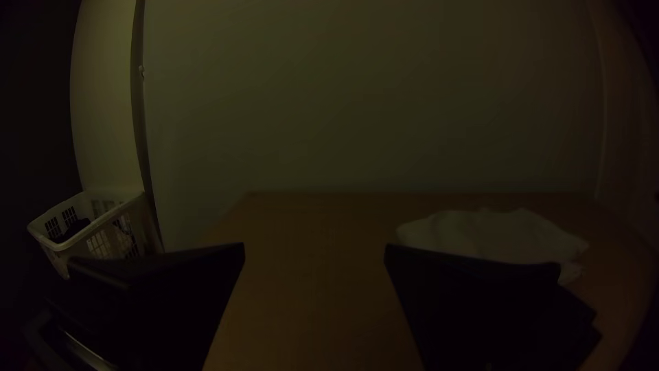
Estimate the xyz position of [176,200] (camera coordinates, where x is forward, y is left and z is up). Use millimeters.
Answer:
(678, 447, -41)

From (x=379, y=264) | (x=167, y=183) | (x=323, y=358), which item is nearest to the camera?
(x=323, y=358)

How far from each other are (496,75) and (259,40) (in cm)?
64.0

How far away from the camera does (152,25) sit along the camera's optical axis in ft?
1.586

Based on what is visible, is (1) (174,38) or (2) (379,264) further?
(1) (174,38)

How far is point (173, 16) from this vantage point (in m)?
0.474

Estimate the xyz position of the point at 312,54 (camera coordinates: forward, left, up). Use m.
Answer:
(0.500, 0.005, 0.317)

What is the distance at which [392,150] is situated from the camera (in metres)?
0.561

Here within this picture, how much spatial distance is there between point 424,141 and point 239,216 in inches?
18.51

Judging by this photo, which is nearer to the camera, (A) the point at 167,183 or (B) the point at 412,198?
(B) the point at 412,198

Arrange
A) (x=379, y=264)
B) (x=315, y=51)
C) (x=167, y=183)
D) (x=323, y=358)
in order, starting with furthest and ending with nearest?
(x=167, y=183) > (x=315, y=51) > (x=379, y=264) > (x=323, y=358)

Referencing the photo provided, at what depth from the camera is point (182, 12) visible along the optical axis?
469 mm

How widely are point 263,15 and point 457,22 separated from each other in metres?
0.504

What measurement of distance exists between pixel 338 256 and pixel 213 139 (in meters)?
0.467

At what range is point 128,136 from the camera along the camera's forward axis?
635 millimetres

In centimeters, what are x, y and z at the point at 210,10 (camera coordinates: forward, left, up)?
(46.7, 28.6, 48.8)

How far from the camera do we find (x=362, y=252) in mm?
334

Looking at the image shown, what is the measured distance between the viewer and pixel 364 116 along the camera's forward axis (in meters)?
0.541

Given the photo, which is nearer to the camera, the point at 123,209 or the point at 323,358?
the point at 323,358

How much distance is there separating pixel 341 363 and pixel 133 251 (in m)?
0.833

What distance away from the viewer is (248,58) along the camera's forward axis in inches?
20.20

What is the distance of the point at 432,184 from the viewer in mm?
578
